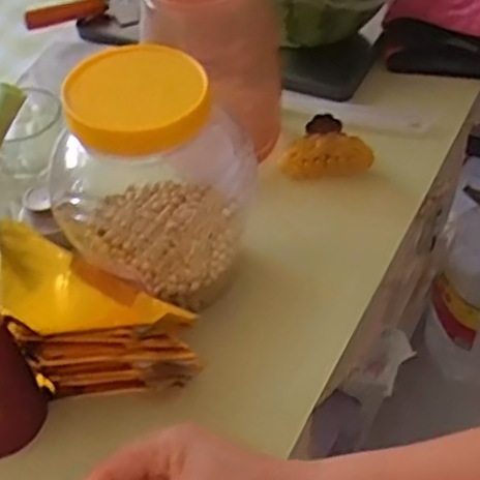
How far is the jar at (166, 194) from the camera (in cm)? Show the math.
Edges: (161, 45), (161, 299)
Actual size ≈ 18.9 cm
Apparent size = 299 − 45 = 254 px
Focal length ≈ 730 px
Depth = focal length × actual size ÷ apparent size = 730 × 18.9 ÷ 254 = 54.3 cm
